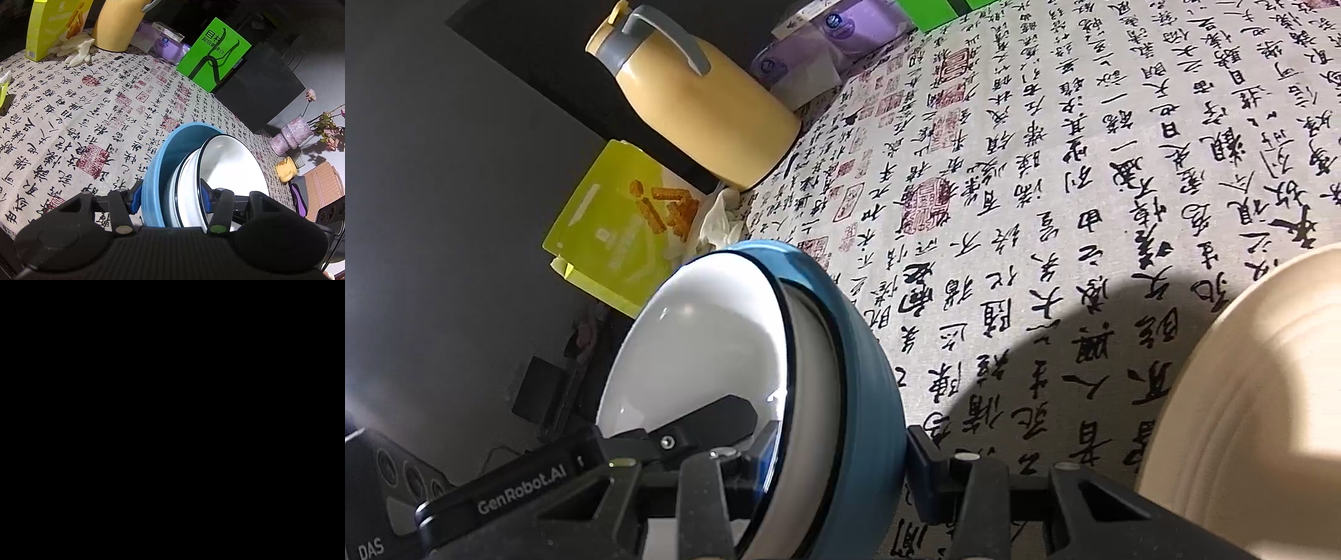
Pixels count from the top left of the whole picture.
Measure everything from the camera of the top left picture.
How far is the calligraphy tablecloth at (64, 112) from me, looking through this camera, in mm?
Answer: about 235 mm
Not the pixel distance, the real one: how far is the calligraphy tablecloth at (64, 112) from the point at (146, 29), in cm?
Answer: about 49.1 cm
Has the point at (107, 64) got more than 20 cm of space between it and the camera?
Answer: yes
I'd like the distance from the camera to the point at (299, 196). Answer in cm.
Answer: about 53.5 cm
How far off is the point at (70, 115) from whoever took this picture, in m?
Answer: about 0.238 m
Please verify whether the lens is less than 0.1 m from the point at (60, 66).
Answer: no
